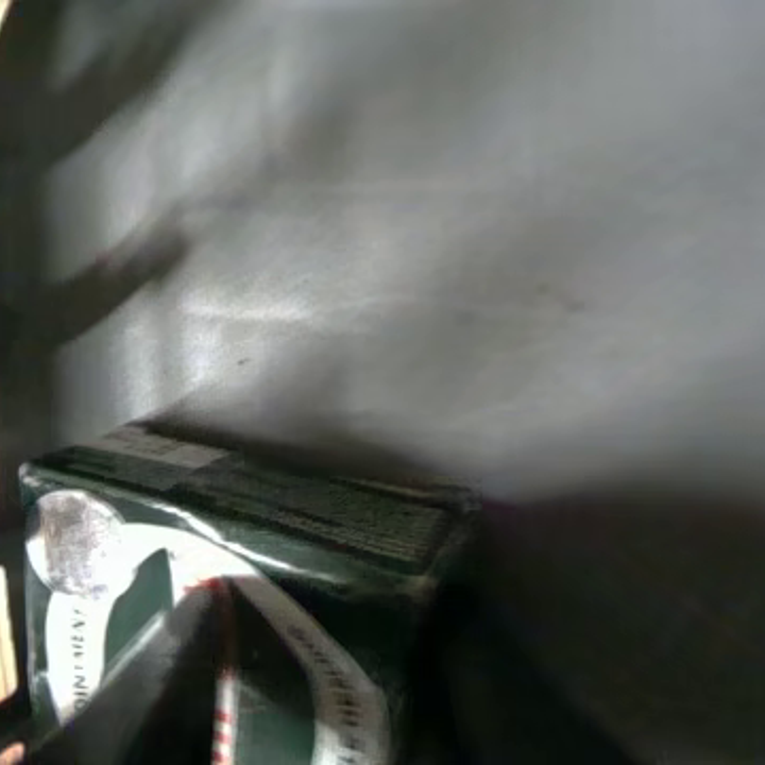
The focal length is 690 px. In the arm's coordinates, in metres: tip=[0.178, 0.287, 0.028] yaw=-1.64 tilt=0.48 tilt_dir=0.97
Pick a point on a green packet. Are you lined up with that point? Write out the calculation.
Green packet: pixel (319, 551)
Spot straight below the gripper: (310, 627)
Gap right in the picture ≈ 0.005 m
Gap up in the picture ≈ 0.015 m
Picture right, in the arm's axes = (cos(yaw), sin(yaw)) = (cos(-1.64), sin(-1.64)) = (-0.069, -0.998)
Picture up, in the arm's axes = (-sin(yaw), cos(yaw)) = (0.998, -0.069)
Move = gap right · picture right + gap up · picture up = 0.005 · (-0.069, -0.998) + 0.015 · (0.998, -0.069) = (0.015, -0.006) m
New position = tip + move = (0.178, 0.287) + (0.015, -0.006) = (0.193, 0.281) m
Distance to move = √(0.015² + (-0.006)²) = 0.016 m
Lined up (within 0.02 m)? 0.016 < 0.02, so yes
